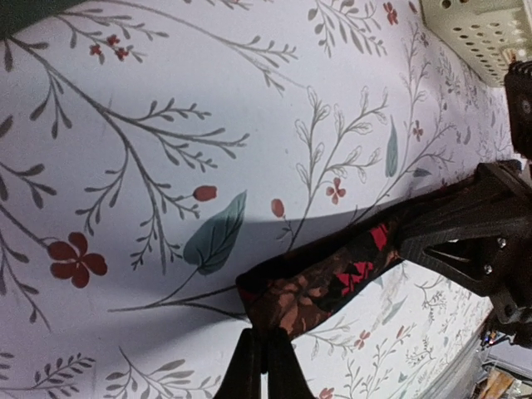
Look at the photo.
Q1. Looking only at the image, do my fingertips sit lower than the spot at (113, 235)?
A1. yes

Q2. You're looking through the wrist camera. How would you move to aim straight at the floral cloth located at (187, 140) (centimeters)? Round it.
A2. left by 3, then up by 6

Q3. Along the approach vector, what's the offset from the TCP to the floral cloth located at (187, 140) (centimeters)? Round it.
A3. 3

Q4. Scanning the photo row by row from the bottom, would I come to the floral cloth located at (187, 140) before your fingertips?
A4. no

